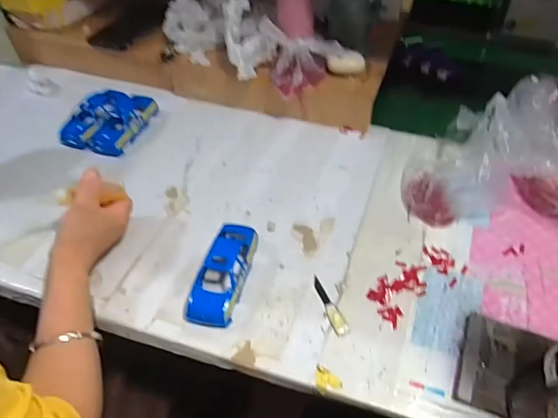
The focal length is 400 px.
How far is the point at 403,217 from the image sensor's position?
52.8 centimetres

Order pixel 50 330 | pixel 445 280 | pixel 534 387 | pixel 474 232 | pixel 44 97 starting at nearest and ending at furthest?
pixel 534 387, pixel 50 330, pixel 445 280, pixel 474 232, pixel 44 97

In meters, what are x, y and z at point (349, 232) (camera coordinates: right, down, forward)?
(0.093, 0.032, 0.513)

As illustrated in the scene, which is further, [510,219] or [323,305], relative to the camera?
[510,219]

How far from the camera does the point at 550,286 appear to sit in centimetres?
43.9

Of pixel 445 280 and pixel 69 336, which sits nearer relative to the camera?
pixel 69 336

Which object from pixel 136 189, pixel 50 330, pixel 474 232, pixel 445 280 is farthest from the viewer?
pixel 136 189

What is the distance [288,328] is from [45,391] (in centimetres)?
23.0

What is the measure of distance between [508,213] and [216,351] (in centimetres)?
40.5

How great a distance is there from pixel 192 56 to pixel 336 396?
1.918 feet

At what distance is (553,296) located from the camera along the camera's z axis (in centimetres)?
43.0

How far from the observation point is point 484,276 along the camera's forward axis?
17.86 inches

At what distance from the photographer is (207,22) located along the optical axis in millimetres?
724

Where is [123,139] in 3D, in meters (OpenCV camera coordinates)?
(-0.234, -0.102, 0.644)

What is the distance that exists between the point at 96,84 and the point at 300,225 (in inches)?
19.95

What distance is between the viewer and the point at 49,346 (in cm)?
39.4

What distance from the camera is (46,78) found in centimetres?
77.7

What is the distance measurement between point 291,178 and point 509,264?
312 mm

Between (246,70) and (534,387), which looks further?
(246,70)

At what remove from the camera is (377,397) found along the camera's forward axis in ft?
1.231

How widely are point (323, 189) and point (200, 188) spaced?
17.6cm

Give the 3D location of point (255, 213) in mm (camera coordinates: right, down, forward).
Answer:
(-29, 8, 549)

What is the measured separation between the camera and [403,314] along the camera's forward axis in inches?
16.94
